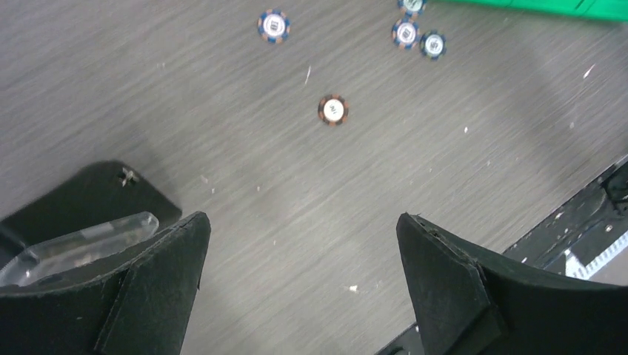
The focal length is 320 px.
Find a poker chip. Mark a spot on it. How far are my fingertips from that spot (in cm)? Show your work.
Where the fingertips would meet: pixel (307, 217), depth ≈ 14.9 cm
Poker chip: pixel (273, 22), depth ≈ 40.4 cm
Ahead = object depth - fingertip depth = 40.4 - 14.9 = 25.5 cm
Right of the fingertips ≈ -4.8 cm
Down from the fingertips ≈ -21.6 cm
Total distance = sqrt(ahead^2 + right^2 + down^2) = sqrt(25.5^2 + (-4.8)^2 + (-21.6)^2) = 33.8 cm
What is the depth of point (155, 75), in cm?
38.2
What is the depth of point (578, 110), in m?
0.50
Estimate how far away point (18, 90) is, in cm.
35.7
